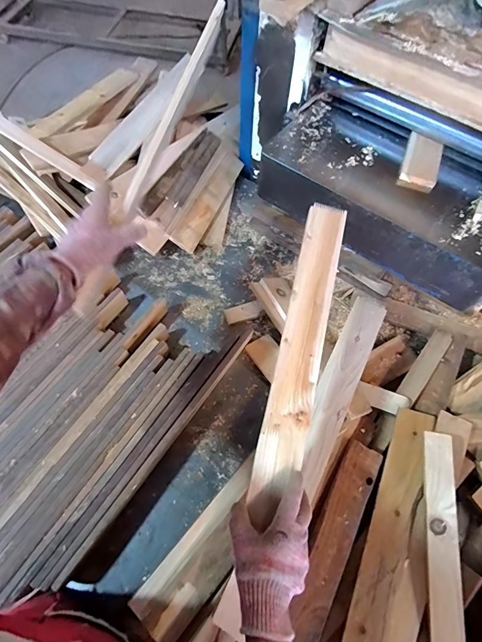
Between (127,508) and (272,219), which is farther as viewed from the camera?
(272,219)

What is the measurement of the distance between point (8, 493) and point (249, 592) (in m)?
0.47

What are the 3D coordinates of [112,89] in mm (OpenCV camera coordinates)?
(-392, -706, 1034)

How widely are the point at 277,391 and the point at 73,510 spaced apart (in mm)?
413

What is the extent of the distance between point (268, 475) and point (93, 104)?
1114 mm

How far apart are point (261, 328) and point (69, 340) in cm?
43.0

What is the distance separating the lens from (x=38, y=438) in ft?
2.09

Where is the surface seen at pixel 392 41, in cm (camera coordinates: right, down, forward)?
(26.2, -48.4, 58.7)

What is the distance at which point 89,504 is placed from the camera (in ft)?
1.93

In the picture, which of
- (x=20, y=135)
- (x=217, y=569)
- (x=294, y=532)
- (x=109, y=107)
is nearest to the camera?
(x=294, y=532)

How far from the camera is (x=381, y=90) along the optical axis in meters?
0.67

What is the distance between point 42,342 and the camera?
28.62 inches

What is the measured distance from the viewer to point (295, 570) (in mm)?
410

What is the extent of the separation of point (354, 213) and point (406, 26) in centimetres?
31.3

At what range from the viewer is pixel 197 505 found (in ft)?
2.13

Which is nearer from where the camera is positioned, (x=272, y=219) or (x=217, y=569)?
(x=217, y=569)

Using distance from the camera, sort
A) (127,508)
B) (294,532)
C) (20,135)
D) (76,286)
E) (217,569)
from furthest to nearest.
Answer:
(20,135) → (127,508) → (217,569) → (76,286) → (294,532)

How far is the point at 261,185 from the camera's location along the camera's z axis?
2.551 ft

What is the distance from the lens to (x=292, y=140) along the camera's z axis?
726 millimetres

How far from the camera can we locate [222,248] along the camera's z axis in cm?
91.8

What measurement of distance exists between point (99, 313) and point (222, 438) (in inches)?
15.30

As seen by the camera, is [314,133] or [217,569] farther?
[314,133]

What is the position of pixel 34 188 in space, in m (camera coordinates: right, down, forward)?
(-0.567, -0.362, 0.928)
